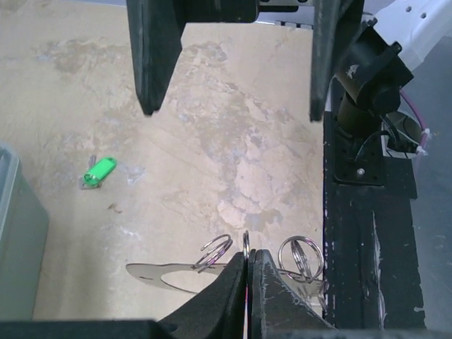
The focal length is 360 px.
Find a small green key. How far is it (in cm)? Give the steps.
Location: (103, 168)
Endpoints: (87, 184), (113, 158)
Size in the image = sqrt((113 - 87)^2 + (184 - 158)^2) = 37 px
Real size: about 4.6 cm
Depth = focal length * real size / size in the image = 360 * 4.6 / 37 = 44.8 cm
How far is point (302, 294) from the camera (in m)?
0.397
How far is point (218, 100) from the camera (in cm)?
53.7
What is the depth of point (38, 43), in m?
0.569
